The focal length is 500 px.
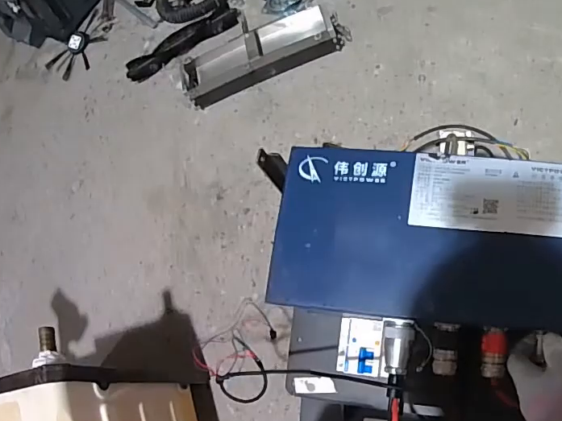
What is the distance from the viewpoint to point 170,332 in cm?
97.1

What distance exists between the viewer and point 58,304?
1101 mm

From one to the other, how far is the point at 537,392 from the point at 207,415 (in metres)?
0.666

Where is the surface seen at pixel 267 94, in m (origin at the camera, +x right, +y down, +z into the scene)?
(-0.038, -0.243, 1.038)

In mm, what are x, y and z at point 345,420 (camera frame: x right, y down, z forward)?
(80, 301, 668)

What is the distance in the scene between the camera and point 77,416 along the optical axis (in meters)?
0.555

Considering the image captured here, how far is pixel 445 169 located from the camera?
0.494m

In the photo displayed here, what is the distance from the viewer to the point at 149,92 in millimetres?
1190

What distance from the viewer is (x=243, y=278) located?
926 millimetres

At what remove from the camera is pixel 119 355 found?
985mm

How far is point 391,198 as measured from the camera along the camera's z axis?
506mm

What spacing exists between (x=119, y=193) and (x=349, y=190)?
0.753 m

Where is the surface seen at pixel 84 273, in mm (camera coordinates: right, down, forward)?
(-470, 133, 1090)

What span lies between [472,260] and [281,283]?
0.656ft

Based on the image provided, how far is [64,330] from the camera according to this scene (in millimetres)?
1078
